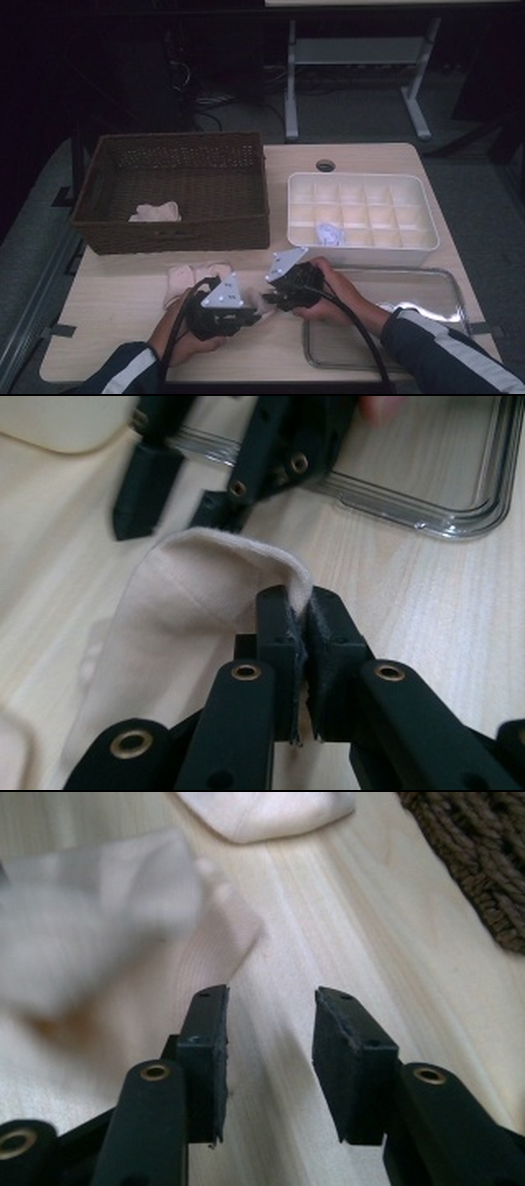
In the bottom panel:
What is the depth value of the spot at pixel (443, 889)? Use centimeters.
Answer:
15.4 cm
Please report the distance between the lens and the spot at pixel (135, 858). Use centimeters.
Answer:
13.3 cm
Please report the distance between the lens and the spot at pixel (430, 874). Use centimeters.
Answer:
15.6 cm
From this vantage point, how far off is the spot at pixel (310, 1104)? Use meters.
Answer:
0.112 m
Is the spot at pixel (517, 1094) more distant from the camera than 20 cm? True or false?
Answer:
False
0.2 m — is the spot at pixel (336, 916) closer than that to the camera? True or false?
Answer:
True
